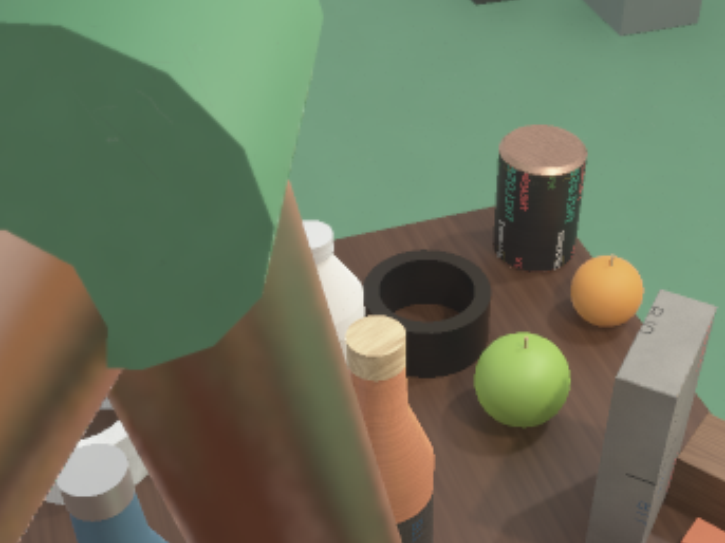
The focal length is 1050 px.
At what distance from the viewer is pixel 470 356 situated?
0.826 meters

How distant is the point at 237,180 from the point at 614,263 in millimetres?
671

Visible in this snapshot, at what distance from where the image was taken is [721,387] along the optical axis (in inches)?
71.73

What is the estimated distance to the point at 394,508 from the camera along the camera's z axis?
22.38 inches

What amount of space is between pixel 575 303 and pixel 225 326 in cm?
64.7

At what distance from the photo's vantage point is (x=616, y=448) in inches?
24.51

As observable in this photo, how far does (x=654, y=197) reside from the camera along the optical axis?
2273 mm

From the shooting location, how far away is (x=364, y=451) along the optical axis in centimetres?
32.5

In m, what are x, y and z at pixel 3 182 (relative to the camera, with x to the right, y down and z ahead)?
(-0.069, -0.017, 0.216)

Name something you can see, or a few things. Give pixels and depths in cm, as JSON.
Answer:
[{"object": "cube", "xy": [719, 474], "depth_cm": 67.3}]

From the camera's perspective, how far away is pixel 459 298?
873 millimetres

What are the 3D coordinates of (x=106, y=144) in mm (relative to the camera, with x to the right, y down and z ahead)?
(-48, -24, 208)

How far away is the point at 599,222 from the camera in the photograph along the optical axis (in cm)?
220.7
